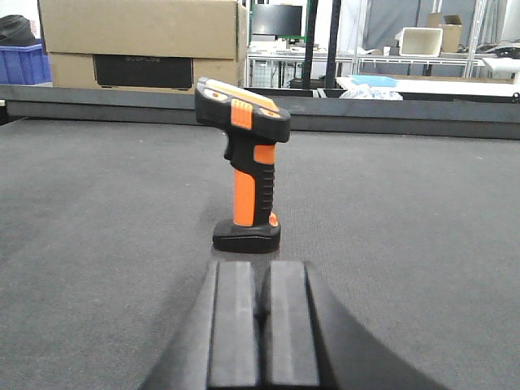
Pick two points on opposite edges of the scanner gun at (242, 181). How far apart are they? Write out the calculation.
Real span ~ 17.7 cm
Endpoints: (242, 88), (242, 253)
Span in pixels = 253 - 88 = 165 px
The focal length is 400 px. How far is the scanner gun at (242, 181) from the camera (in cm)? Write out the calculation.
Depth = focal length * real span / span in pixels = 400 * 17.7 / 165 = 42.9 cm
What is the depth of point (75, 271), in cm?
40.1
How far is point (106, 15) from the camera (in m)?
0.980
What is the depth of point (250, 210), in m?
0.434
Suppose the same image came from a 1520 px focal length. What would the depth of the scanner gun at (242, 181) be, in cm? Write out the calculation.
Depth = focal length * real span / span in pixels = 1520 * 17.7 / 165 = 163.1 cm
